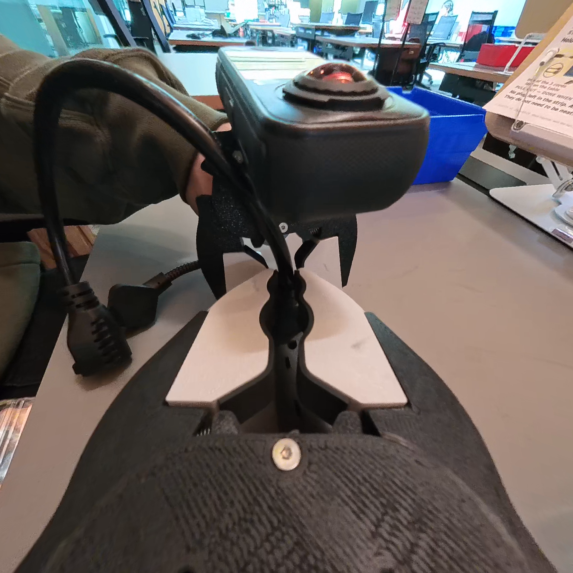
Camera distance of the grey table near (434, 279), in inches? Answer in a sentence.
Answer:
In camera coordinates, the grey table near (434, 279) has a depth of 10.4 inches.
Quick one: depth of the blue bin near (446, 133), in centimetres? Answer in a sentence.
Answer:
Measured from the camera, the blue bin near (446, 133) is 35.0 centimetres away.
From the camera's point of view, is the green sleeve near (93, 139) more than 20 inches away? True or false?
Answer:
false
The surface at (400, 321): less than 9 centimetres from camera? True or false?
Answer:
false
